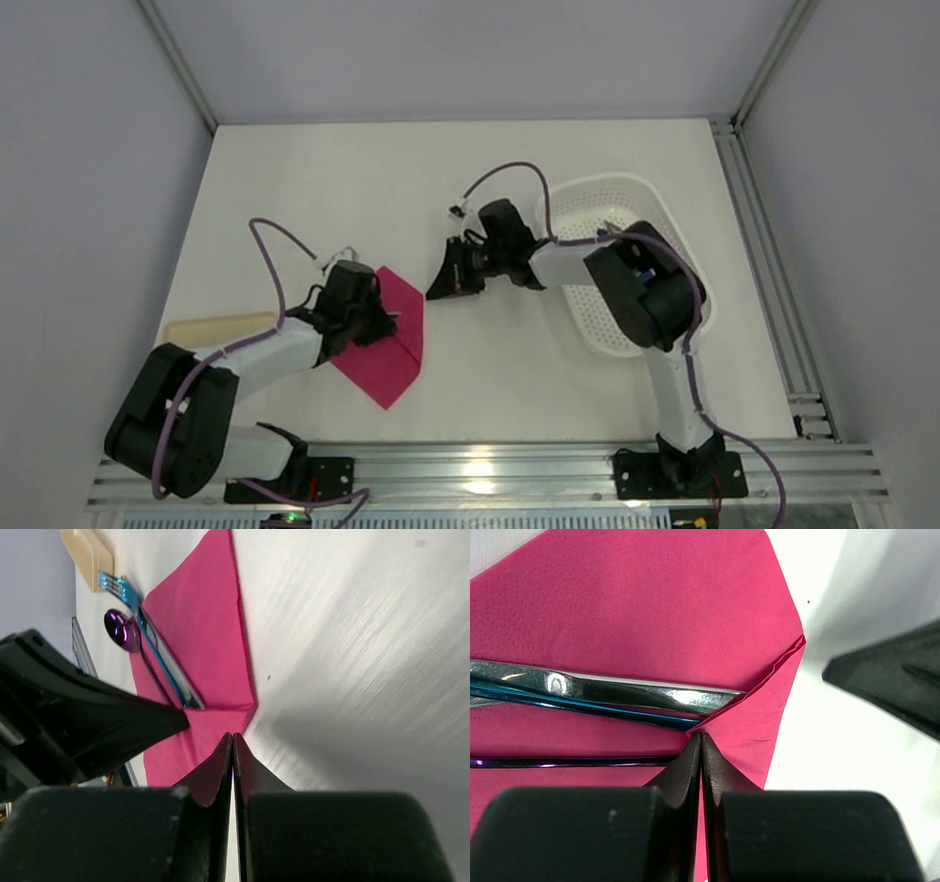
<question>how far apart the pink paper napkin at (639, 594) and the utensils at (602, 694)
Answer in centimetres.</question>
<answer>Approximately 4 cm.</answer>
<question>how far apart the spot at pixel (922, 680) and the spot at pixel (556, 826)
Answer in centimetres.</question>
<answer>Approximately 17 cm.</answer>
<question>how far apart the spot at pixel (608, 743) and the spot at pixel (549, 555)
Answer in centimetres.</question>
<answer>Approximately 8 cm.</answer>
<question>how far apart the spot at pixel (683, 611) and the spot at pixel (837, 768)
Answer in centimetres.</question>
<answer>Approximately 17 cm.</answer>
